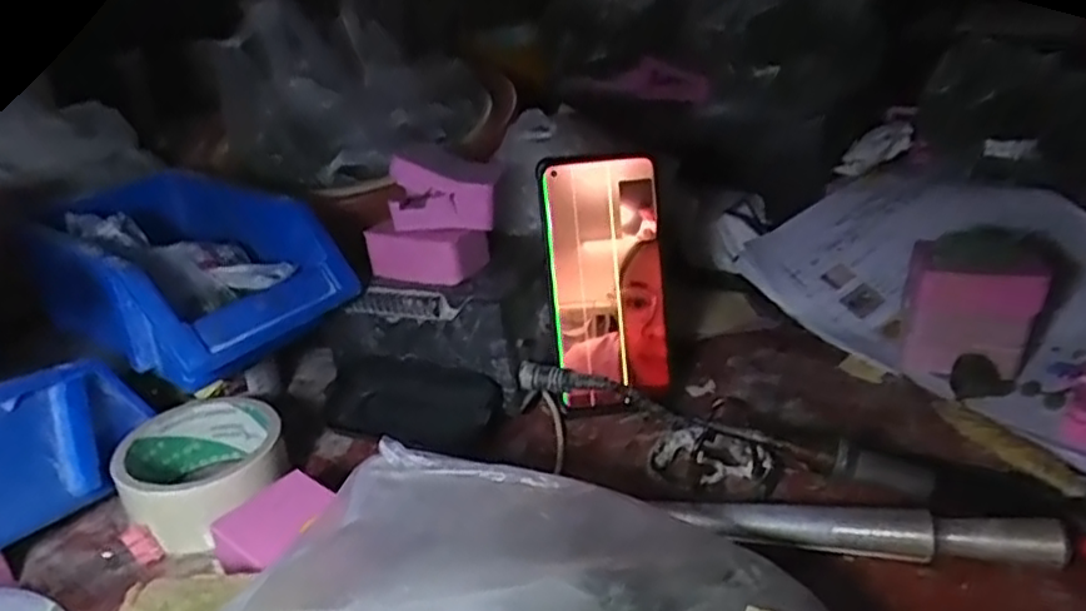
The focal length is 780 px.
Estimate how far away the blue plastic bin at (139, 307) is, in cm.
49.1
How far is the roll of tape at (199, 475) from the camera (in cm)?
43.9
